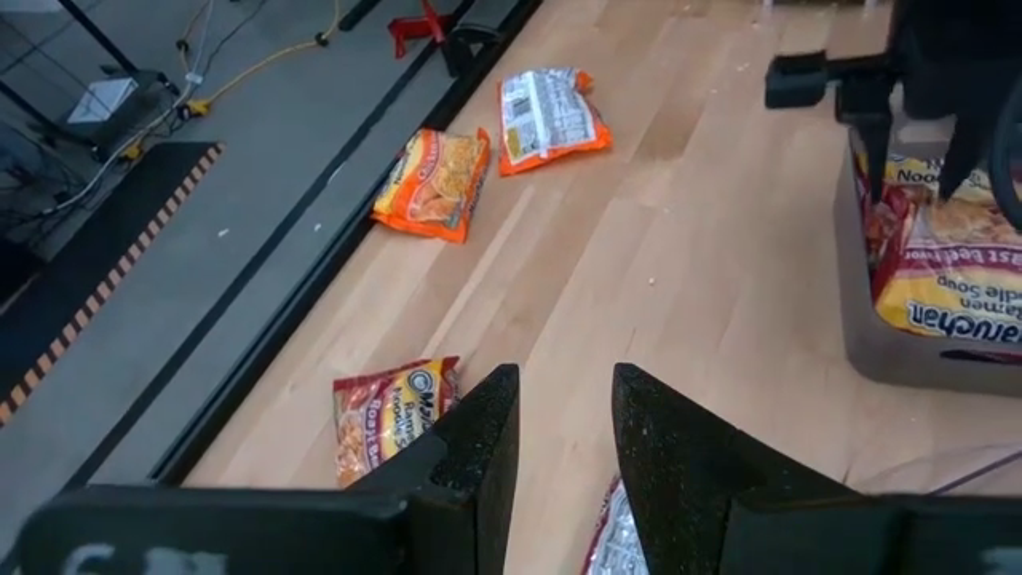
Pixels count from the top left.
For the orange packet at x=427, y=198, the width is 91 millimeters.
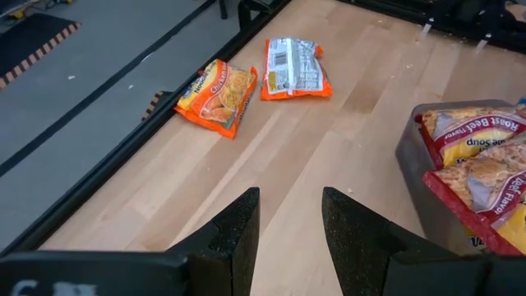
For the packet at x=294, y=78, the width is 103 millimeters.
